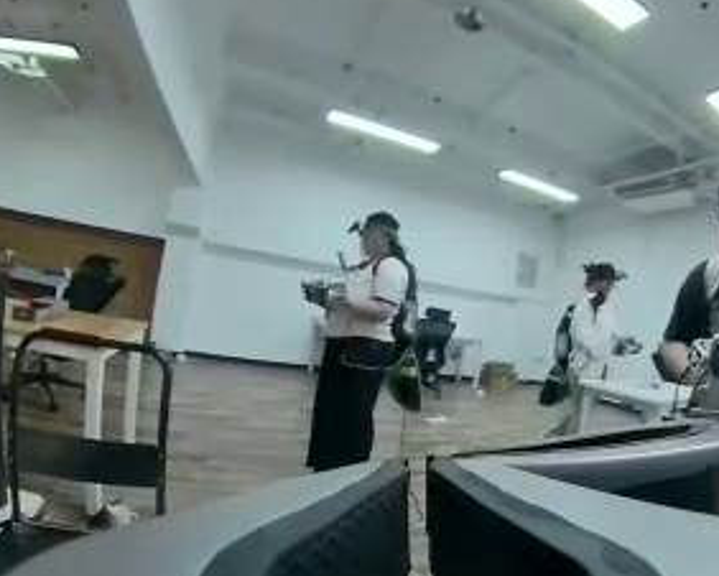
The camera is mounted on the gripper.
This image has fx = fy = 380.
**Range to the spot at column 544, row 24 in metres?**
2.38

**Depth of the spot at column 212, row 80 from the viewer in metres?**
3.35

**Guess how far the spot at column 587, row 159 is from the lens. Use metres.**
4.30

**Does the spot at column 335, row 161 or the spot at column 330, row 113 sit farther from the camera?**
spot at column 335, row 161

**Camera-to-spot at column 220, row 82 range in metres?**
3.70

**Depth reading at the spot at column 251, row 324 in metres?**
4.79

